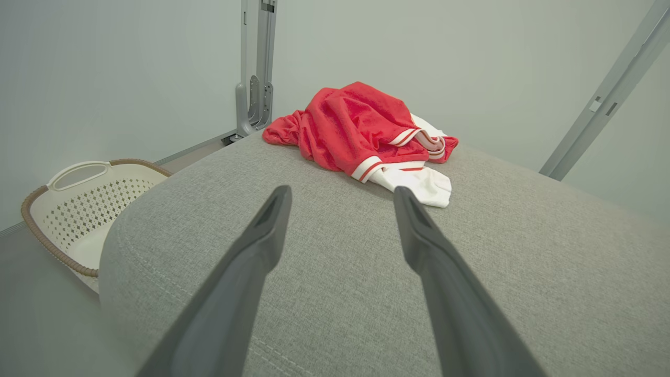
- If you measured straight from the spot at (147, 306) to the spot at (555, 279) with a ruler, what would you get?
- Around 367 mm, point to point.
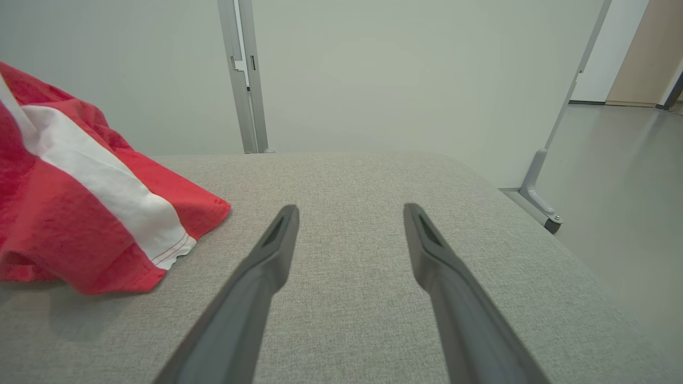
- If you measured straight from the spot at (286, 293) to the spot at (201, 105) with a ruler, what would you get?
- Around 686 mm, point to point.
